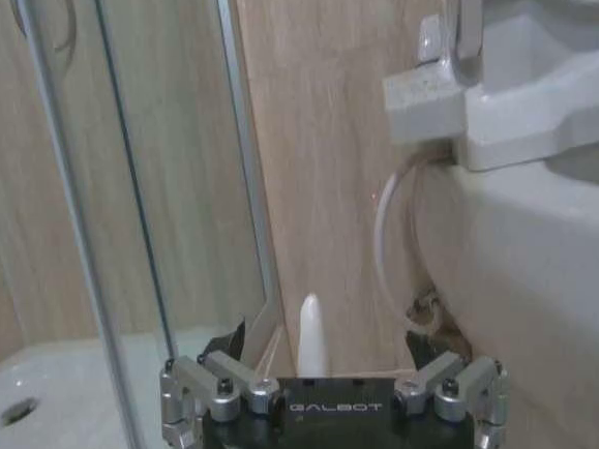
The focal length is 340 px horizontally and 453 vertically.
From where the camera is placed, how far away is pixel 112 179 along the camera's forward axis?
0.395 m

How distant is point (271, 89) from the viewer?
75.5 cm

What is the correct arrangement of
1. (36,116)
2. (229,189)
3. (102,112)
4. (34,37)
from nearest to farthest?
1. (34,37)
2. (102,112)
3. (229,189)
4. (36,116)

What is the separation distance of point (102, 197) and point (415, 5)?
63.0 cm

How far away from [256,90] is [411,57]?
341mm

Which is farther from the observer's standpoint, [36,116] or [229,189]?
[36,116]

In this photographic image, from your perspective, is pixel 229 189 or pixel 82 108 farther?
pixel 229 189

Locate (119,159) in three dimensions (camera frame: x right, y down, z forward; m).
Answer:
(-0.214, -0.057, 0.405)

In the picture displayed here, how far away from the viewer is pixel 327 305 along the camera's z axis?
29.99 inches

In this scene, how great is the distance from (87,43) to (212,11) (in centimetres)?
36.8

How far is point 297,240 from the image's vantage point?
0.767 metres

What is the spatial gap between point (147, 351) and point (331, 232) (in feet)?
1.418

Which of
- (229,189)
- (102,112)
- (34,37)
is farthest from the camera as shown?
(229,189)

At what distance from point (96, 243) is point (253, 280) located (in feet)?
1.240

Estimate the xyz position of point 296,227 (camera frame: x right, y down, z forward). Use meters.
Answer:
(-0.009, 0.005, 0.765)

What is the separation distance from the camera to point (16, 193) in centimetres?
88.0

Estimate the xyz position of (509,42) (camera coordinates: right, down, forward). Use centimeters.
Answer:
(23.2, -15.1, 35.9)

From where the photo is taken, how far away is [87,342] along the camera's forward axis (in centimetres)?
90.7

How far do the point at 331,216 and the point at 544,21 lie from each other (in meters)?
0.466

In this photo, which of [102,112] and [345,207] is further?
[345,207]

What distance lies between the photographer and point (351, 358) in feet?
2.492

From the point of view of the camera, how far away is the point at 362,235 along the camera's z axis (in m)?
0.732

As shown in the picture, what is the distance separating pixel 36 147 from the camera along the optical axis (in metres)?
0.861
